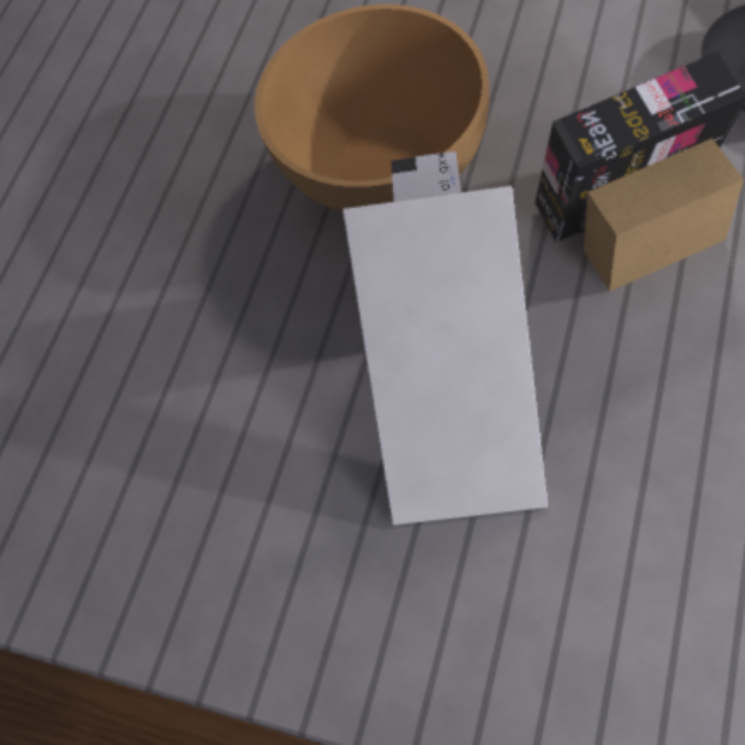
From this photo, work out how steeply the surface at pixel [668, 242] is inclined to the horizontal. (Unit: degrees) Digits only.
90

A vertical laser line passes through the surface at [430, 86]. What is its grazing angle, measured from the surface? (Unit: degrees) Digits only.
36

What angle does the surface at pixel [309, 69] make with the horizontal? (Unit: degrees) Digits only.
75

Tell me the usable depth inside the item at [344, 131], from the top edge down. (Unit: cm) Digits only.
8.2

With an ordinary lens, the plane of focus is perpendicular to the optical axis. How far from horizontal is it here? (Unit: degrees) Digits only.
27

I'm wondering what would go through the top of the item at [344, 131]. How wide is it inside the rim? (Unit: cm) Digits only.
15.8

